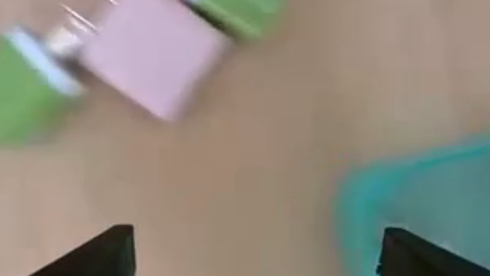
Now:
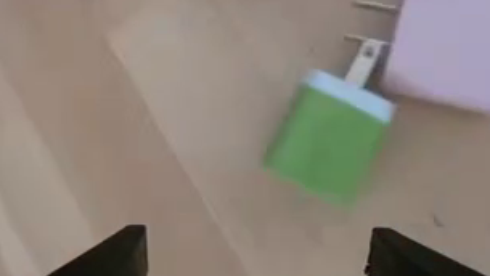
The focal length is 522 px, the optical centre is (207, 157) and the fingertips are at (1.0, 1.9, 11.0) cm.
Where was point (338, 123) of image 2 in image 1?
[15, 77]
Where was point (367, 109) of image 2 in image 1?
[46, 75]
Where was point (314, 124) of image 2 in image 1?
out of view
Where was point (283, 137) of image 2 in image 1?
out of view
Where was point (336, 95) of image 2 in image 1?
[24, 53]
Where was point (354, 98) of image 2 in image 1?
[39, 61]
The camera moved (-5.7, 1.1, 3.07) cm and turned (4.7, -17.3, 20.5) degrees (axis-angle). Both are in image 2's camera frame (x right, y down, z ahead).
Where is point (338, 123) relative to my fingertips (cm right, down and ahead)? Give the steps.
Same point in image 1: (15, 77)
Lens distortion: small
Without the rotation = (15, 77) rotated by (-4.7, 17.3, -20.5) degrees = (171, 164)
Shift in x = 171 - 338 = -167 px
Pixels from centre = 171 - 207 = -36 px
Depth = (focal length × move right - pixels from centre × move ahead) / shift = (522 × (-5.7) - (-36) × 3.07) / (-167) = (-2975.4 - (-110.52)) / (-167) = -2864.88 / (-167) = 17.2 cm
Right of the camera = (x - centre x) × depth / focal length = (338 - 207) × 17.2 / 522 = 4.3 cm
Down from the camera = (y - centre y) × depth / focal length = (123 - 157) × 17.2 / 522 = -1.1 cm
Offset = (right, down, depth) - fingertips = (4.3, -1.1, 17.2) - (1.0, 1.9, 11.0) = (3.3, -3.0, 6.2) cm
If I closed now, would that point be between the fingertips? no
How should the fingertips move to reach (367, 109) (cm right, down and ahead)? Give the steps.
Same point in image 1: (46, 75)
Lens distortion: small
Without the rotation = (46, 75) rotated by (-4.7, 17.3, -20.5) degrees = (196, 152)
Shift in x = 196 - 367 = -171 px
Pixels from centre = 196 - 207 = -11 px
Depth = (focal length × move right - pixels from centre × move ahead) / shift = (522 × (-5.7) - (-11) × 3.07) / (-171) = (-2975.4 - (-33.77)) / (-171) = -2941.63 / (-171) = 17.2 cm
Right of the camera = (x - centre x) × depth / focal length = (367 - 207) × 17.2 / 522 = 5.3 cm
Down from the camera = (y - centre y) × depth / focal length = (109 - 157) × 17.2 / 522 = -1.6 cm
Offset = (right, down, depth) - fingertips = (5.3, -1.6, 17.2) - (1.0, 1.9, 11.0) = (4.3, -3.5, 6.2) cm
If I closed now, would that point be between the fingertips? no
